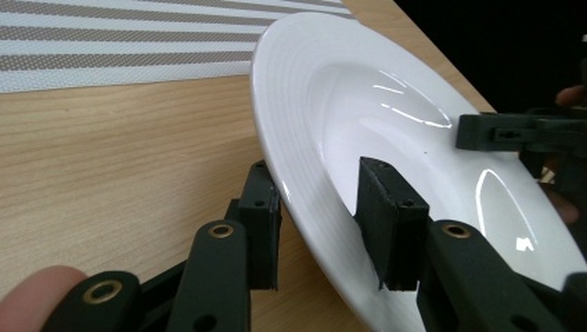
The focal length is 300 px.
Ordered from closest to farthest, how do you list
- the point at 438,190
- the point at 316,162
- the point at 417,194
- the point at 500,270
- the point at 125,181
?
the point at 500,270
the point at 417,194
the point at 316,162
the point at 125,181
the point at 438,190

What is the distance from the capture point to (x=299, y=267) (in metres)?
0.168

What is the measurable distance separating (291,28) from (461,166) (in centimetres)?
15.0

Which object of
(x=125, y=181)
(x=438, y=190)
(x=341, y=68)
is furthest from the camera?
(x=438, y=190)

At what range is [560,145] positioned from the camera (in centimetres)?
18.5

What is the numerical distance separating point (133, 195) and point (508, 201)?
0.234 meters

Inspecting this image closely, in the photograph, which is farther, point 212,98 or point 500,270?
point 212,98

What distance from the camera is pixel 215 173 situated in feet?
0.574

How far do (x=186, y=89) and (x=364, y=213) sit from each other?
15.6 cm

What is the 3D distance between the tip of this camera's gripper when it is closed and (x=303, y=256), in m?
0.075

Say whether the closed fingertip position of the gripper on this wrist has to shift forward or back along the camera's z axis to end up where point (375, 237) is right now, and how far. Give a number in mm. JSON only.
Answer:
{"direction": "back", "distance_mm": 30}

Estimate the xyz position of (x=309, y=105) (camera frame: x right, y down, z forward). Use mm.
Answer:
(7, -27, 137)

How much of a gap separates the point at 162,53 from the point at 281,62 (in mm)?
120

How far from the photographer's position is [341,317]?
16.3 cm

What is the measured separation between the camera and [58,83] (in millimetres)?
159

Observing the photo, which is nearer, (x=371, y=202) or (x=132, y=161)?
(x=371, y=202)

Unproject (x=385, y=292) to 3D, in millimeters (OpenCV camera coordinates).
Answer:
(26, 36, 85)

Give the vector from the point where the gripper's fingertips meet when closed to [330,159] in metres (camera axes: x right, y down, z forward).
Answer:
(0.010, -0.011, 0.049)

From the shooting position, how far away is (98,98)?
0.544 ft

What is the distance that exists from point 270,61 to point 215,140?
0.268 feet

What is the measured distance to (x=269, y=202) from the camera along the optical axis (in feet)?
0.257

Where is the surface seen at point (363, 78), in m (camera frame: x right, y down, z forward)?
(0.045, -0.056, 0.192)

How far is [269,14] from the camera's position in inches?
11.90

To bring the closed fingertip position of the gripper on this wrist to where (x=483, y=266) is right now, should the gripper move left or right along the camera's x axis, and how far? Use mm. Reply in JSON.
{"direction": "right", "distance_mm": 27}

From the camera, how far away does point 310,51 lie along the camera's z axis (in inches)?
6.31

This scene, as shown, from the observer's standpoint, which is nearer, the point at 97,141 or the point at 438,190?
the point at 97,141

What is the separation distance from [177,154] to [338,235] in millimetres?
117
